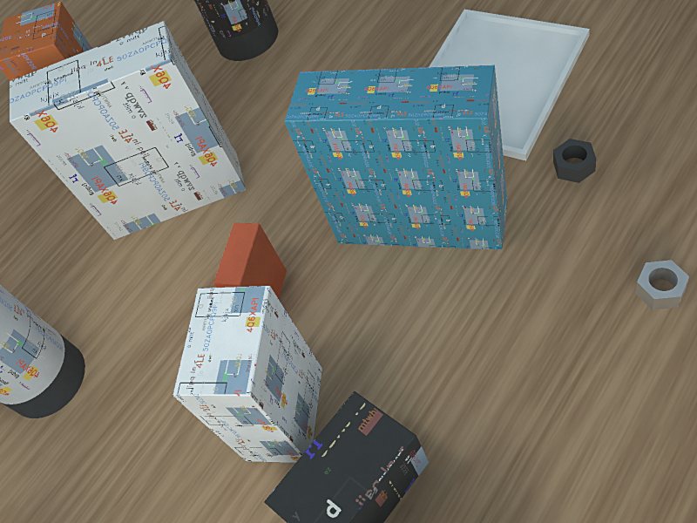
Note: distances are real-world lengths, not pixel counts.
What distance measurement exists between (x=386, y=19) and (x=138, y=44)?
0.372 m

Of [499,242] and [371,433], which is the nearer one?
[371,433]

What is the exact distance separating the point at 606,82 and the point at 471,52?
0.165 metres

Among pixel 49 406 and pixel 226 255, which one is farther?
pixel 49 406

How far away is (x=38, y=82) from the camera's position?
72.7 centimetres

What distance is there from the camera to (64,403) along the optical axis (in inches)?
29.93

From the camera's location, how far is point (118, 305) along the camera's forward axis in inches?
32.18

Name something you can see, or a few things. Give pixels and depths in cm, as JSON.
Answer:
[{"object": "nut", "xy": [574, 152], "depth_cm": 77.2}, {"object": "box", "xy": [250, 260], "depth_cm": 70.0}]

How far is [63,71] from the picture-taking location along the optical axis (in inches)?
28.61

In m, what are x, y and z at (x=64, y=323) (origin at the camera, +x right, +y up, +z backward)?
(-0.317, -0.070, -0.821)

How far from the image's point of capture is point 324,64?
3.118 ft

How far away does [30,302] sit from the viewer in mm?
850

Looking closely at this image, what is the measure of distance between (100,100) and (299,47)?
34.4 cm

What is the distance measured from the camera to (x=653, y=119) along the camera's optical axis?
30.80 inches

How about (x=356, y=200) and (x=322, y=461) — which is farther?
(x=356, y=200)

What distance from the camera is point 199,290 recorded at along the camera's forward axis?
598 millimetres

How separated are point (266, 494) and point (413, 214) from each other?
29.5 centimetres

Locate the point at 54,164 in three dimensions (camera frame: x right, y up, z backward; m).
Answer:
(-0.304, 0.100, -0.759)
